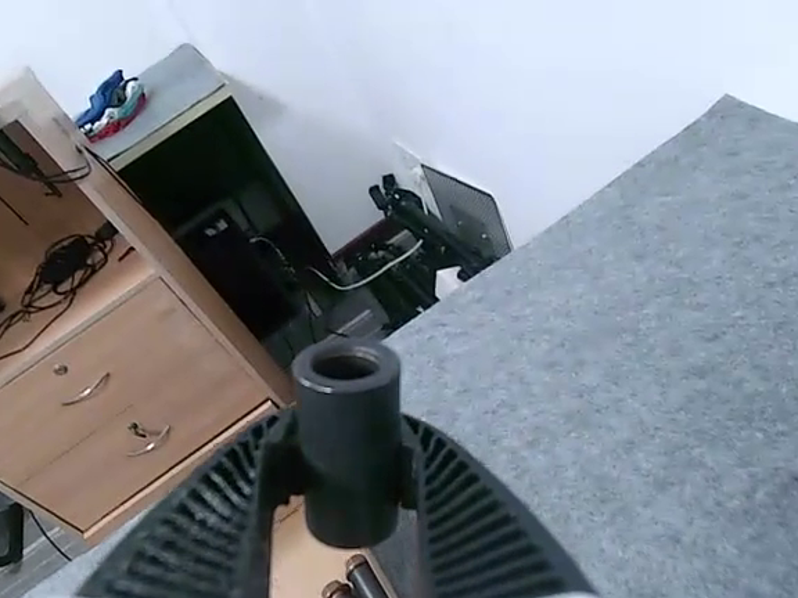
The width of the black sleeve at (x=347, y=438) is 1.9 cm.
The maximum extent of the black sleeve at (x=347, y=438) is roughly 4.2 cm.
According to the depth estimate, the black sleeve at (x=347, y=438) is 11.5 cm from the camera.
